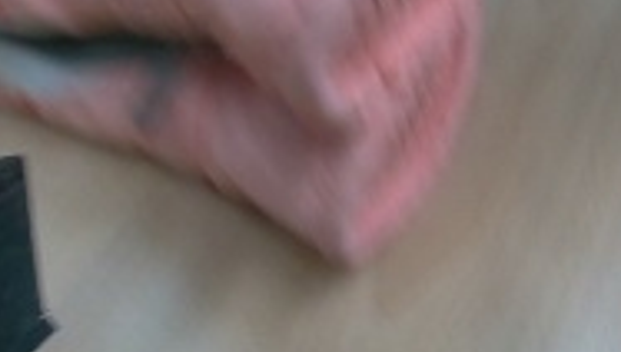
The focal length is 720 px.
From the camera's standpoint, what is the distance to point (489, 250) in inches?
7.21

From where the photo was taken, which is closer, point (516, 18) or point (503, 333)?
point (503, 333)

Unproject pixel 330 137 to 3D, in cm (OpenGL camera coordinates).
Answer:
(0.4, 0.9, -16.2)

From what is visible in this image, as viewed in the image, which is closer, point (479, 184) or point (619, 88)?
point (479, 184)

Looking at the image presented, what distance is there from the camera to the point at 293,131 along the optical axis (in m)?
0.169

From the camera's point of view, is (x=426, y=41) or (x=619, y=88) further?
(x=619, y=88)

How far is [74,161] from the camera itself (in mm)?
202

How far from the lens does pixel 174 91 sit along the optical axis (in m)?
0.185

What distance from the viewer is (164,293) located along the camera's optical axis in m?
0.175

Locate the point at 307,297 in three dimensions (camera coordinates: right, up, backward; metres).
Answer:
(-0.001, -0.029, -0.175)

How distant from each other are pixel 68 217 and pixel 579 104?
150 millimetres

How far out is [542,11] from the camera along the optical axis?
243mm

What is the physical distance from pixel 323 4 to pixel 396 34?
26mm

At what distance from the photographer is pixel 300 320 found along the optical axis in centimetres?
17.1

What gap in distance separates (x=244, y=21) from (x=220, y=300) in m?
0.068

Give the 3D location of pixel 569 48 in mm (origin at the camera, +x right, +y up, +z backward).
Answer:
(83, 41, -232)

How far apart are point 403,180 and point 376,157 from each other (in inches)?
0.67

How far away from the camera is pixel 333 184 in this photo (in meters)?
0.168

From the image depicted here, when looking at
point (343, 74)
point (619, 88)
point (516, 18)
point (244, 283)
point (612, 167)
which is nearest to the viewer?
point (343, 74)

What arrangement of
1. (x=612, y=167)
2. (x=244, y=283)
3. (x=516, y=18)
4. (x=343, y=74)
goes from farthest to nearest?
1. (x=516, y=18)
2. (x=612, y=167)
3. (x=244, y=283)
4. (x=343, y=74)

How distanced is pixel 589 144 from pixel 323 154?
86mm

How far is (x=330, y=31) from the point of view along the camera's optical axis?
14.7cm
